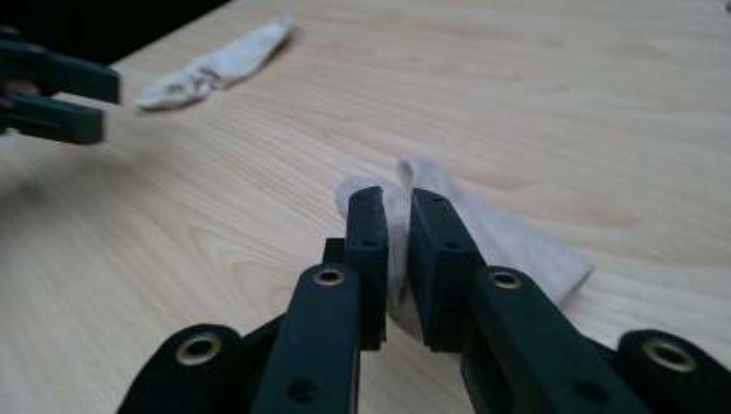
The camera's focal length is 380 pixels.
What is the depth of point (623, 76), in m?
0.252
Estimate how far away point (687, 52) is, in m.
0.258
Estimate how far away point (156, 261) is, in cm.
21.3
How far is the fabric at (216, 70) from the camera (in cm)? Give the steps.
Actual span: about 14.9 cm
Edge pixels: (143, 108), (286, 35)
Span in pixels = sqrt((286 - 143)^2 + (108 - 35)^2) = 161 px
Distance from the camera = focal length * actual span / span in pixels = 380 * 14.9 / 161 = 35.2 cm
